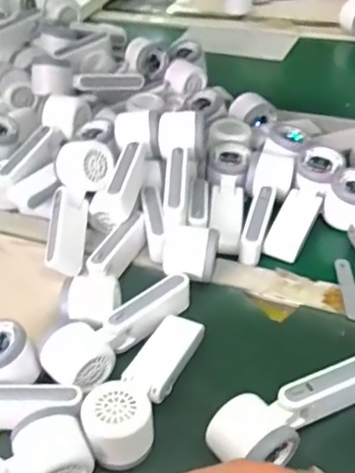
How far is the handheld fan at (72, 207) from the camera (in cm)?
63.6
